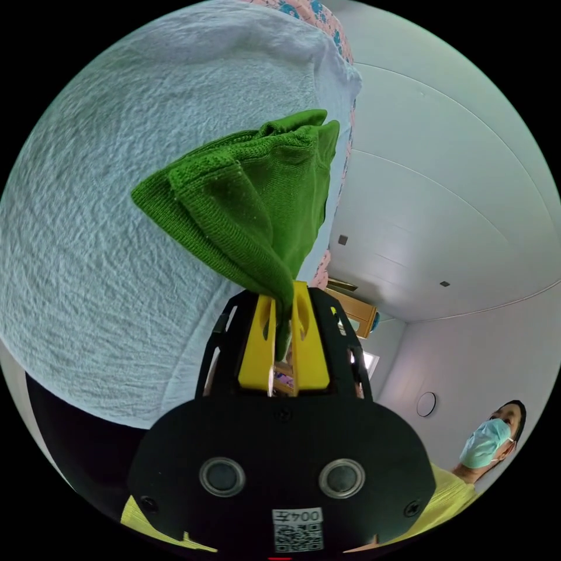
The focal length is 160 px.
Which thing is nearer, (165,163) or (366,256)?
(165,163)

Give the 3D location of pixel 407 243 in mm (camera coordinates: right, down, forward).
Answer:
(1267, -427, 1372)

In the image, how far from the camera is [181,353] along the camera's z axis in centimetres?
17.6

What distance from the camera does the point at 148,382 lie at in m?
0.129

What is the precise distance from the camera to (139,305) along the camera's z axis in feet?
0.348

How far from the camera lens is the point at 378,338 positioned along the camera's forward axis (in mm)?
3369

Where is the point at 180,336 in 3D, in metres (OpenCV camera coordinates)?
(-0.118, 0.059, 0.166)

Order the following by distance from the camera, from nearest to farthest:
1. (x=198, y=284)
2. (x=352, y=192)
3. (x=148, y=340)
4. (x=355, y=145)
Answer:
(x=148, y=340) → (x=198, y=284) → (x=355, y=145) → (x=352, y=192)

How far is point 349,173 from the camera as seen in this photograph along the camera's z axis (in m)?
1.047

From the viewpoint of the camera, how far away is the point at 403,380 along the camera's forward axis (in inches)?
103.15

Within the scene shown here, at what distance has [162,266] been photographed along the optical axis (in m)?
0.119

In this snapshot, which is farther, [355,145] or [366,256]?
[366,256]

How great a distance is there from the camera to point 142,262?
0.099m

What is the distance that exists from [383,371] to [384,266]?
2823 millimetres

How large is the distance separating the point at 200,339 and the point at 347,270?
2.662 m

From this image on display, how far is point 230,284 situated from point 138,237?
5.54 inches

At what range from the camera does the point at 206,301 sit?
0.633 ft

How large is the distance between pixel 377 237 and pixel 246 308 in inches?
72.88

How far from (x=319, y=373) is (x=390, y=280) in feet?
8.653

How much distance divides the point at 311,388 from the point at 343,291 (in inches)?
143.10

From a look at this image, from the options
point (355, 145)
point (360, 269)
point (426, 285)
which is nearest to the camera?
point (355, 145)

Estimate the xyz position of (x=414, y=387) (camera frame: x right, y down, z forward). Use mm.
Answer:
(2576, 1970, 2246)
